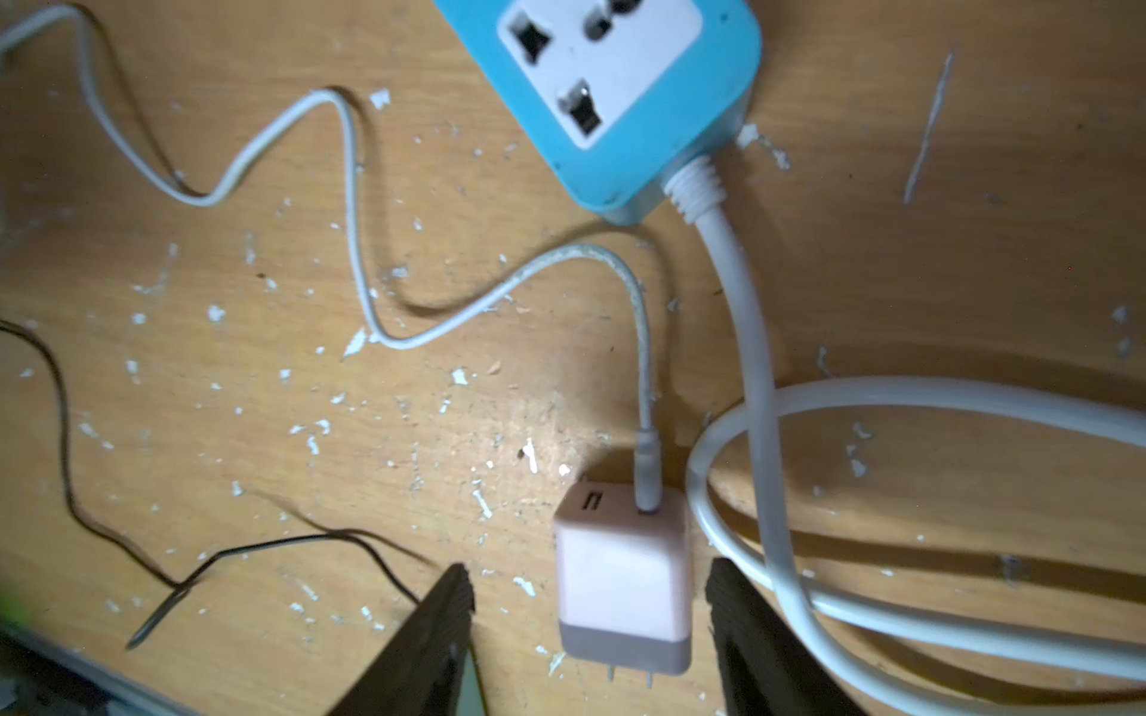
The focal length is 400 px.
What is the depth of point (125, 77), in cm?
16.2
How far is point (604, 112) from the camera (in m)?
0.09
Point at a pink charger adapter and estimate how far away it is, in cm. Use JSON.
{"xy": [622, 593], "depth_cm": 11.3}
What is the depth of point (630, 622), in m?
0.11
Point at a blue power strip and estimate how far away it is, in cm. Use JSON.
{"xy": [613, 94], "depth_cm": 8.8}
